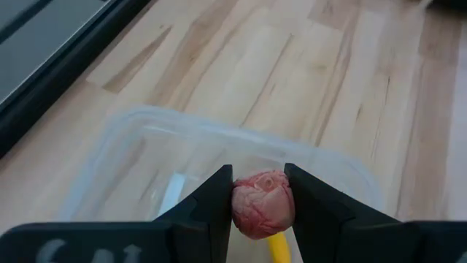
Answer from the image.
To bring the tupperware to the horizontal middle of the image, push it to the right.
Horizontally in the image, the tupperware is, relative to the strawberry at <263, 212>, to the left.
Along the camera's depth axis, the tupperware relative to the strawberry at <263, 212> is farther.
